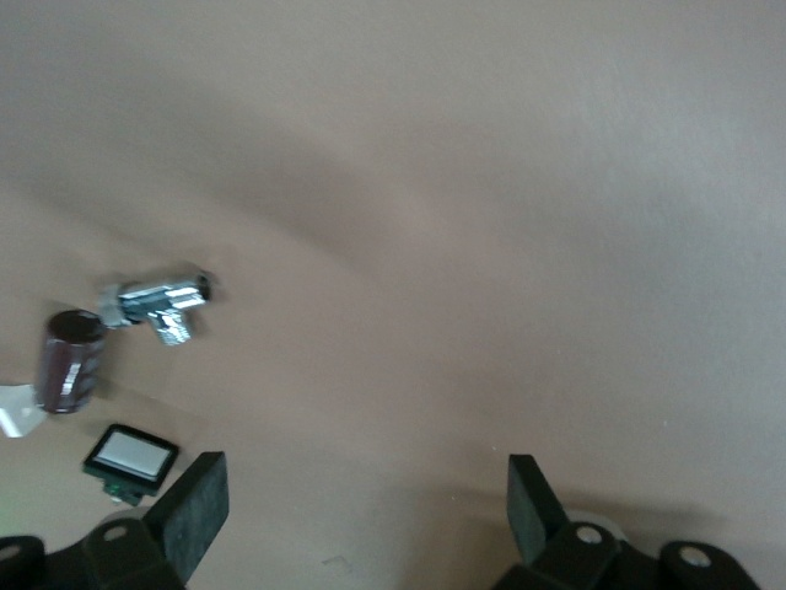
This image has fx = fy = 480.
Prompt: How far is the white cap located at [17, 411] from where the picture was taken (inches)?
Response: It's roughly 12 in from the lens.

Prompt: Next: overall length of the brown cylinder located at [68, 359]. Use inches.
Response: Around 3 in long.

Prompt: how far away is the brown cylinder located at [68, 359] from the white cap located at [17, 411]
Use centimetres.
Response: 8 cm

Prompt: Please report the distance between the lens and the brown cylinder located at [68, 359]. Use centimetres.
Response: Estimated at 27 cm.

